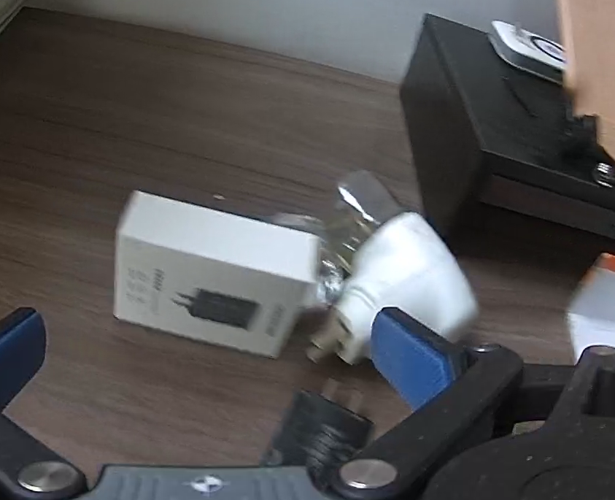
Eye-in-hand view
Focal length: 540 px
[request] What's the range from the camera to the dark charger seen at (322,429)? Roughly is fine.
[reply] Roughly 201 millimeters
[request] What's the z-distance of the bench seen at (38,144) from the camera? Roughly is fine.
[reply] Roughly 292 millimeters
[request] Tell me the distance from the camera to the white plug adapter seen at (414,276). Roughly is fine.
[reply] Roughly 235 millimeters
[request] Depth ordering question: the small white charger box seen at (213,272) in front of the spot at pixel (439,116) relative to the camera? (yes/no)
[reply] Yes
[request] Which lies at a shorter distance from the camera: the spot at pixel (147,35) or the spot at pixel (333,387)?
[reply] The spot at pixel (333,387)
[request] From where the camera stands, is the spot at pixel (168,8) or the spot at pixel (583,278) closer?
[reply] The spot at pixel (583,278)
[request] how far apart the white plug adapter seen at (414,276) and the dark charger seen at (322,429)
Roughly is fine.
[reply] Roughly 77 millimeters
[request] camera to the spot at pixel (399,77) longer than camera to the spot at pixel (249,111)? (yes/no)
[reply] Yes
